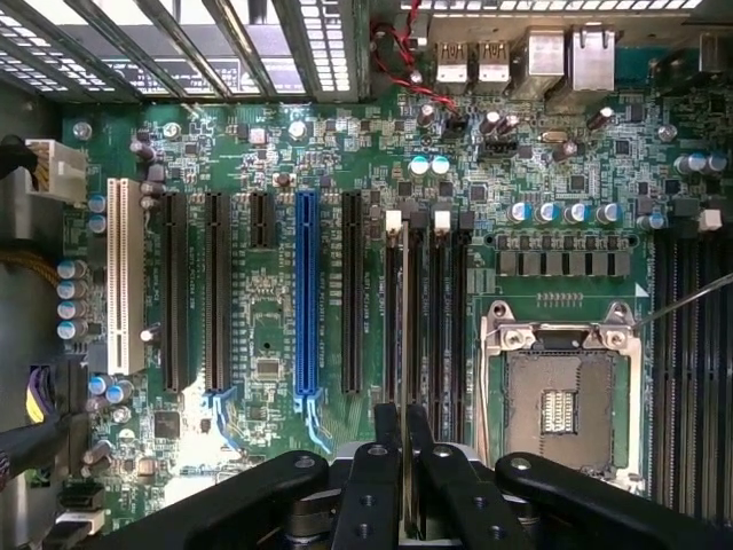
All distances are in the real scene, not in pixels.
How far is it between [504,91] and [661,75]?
0.071 m

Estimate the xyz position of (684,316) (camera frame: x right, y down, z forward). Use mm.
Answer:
(145, 17, 202)

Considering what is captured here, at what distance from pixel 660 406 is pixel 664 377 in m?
0.013

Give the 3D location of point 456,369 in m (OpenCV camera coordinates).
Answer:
(0.042, 0.041, 0.206)

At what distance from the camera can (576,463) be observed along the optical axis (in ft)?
0.679

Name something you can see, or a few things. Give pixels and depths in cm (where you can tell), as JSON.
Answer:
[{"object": "white latches", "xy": [395, 219], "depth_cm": 19.1}, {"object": "green motherboard", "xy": [265, 149], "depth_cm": 20.8}, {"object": "ram", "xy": [404, 345]}, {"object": "empty processor socket", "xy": [557, 395], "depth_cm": 20.7}]

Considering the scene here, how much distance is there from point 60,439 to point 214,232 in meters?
0.098

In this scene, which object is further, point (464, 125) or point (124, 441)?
point (124, 441)

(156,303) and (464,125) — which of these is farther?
(156,303)

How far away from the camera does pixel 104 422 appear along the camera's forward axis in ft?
0.692

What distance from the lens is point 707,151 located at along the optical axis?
0.207 meters

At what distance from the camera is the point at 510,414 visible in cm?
20.7

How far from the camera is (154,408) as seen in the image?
0.211 meters

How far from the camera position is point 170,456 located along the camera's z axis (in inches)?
8.31

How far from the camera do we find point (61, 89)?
0.634 feet

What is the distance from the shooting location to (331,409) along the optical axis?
0.689ft

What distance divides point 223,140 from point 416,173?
0.090m
